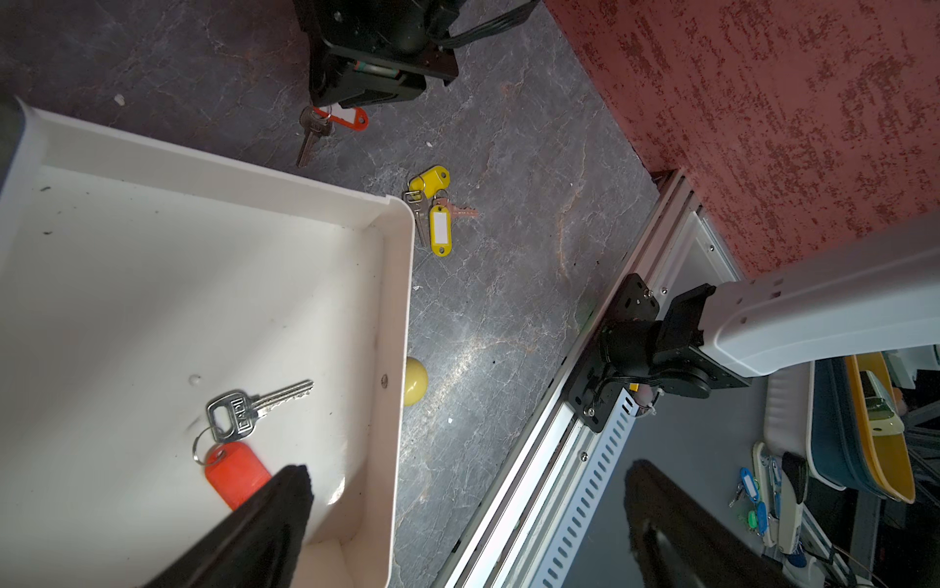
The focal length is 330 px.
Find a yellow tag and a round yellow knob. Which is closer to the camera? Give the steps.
Yellow tag: pixel (438, 211), depth ≈ 33.5 cm
Round yellow knob: pixel (416, 374), depth ≈ 20.5 cm
Comparison: 20.5 < 33.5
Answer: round yellow knob
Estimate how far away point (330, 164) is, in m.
0.29
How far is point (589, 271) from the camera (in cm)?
42.9
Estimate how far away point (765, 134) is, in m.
0.44
